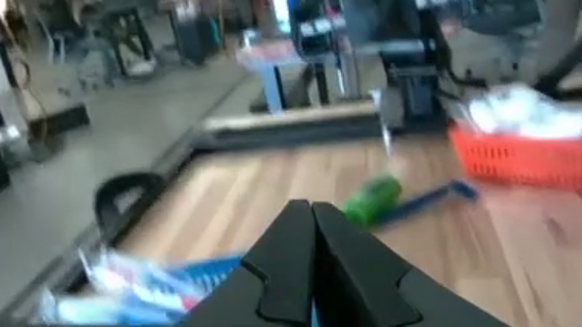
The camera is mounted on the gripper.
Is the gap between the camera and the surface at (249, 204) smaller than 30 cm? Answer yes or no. No
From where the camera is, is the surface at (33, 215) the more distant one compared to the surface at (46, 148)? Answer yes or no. No
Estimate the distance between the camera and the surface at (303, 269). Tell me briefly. 7 cm, roughly.
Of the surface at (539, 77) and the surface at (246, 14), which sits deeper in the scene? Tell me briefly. the surface at (246, 14)
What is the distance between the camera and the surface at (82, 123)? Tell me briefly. 467 cm, roughly.
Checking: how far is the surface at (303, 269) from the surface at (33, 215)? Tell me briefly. ~329 cm
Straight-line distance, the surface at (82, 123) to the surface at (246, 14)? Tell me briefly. About 191 cm.
